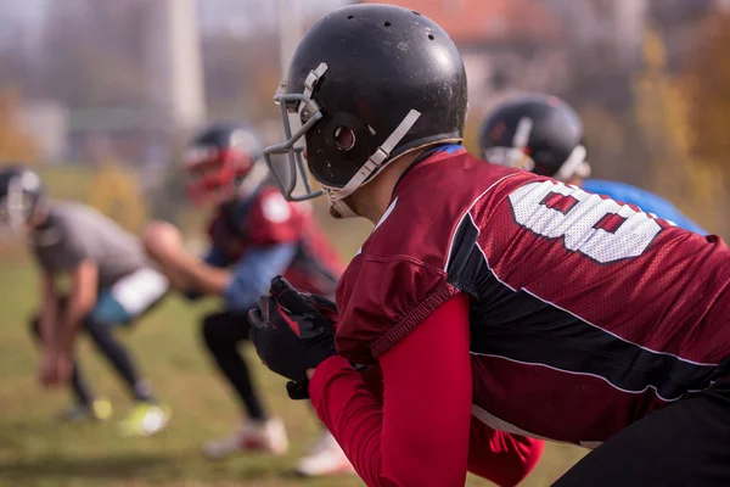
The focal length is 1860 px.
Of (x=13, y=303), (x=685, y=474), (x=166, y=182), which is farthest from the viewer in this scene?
(x=166, y=182)

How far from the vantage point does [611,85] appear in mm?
63875

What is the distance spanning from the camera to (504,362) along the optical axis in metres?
4.14

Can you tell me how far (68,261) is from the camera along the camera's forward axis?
43.4 feet

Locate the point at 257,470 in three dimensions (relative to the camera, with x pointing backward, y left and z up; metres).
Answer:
(-10.79, 0.63, -1.32)

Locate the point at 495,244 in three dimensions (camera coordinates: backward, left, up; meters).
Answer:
(-3.94, -0.28, 0.00)

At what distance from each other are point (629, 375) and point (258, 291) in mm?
6764

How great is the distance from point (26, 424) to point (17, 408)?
94cm

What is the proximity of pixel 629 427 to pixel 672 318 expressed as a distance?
25 cm

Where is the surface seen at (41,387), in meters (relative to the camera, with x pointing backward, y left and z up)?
(-16.02, 2.78, -1.24)

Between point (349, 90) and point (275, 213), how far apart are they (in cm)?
639

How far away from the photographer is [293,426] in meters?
12.6

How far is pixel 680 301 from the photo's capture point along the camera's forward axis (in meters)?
3.82

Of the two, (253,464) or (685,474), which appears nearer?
(685,474)

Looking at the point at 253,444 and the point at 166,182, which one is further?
the point at 166,182

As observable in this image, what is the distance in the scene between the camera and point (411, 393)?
151 inches

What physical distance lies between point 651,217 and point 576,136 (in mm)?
4707

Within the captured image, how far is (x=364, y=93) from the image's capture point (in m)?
4.38

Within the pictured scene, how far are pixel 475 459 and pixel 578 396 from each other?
3.74ft

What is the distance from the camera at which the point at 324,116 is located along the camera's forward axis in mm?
4551

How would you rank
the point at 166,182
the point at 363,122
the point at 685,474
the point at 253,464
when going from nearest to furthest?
the point at 685,474 → the point at 363,122 → the point at 253,464 → the point at 166,182

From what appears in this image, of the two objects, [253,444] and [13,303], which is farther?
[13,303]

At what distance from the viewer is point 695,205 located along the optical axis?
42.7m
